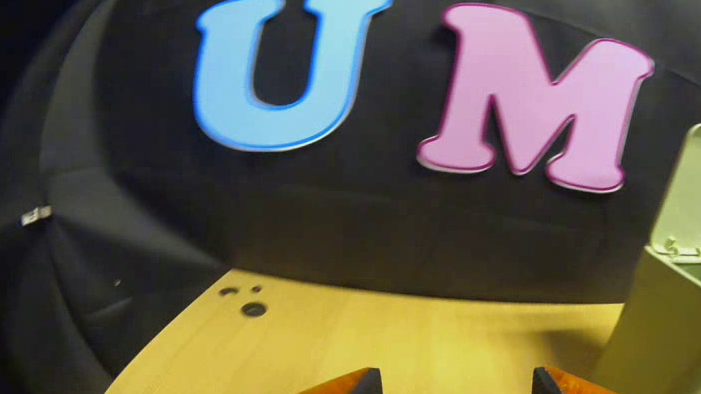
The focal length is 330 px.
Find the distance between pixel (x=467, y=375) and the camera.
(A) 19.6 centimetres (B) 81.2 centimetres (C) 39.8 centimetres
C

distance pixel (x=380, y=285) and pixel (x=521, y=36)
(A) 84.9 centimetres (B) 57.1 centimetres (C) 126.1 centimetres
B

Is it the case that pixel (x=521, y=36) is closer to the camera than pixel (x=615, y=361)?
(A) Yes (B) No
B

